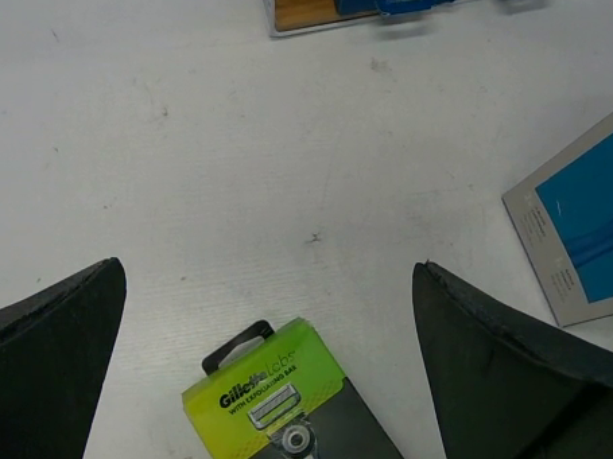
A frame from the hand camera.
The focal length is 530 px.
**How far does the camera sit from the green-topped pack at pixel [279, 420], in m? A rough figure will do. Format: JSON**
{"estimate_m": 0.33}

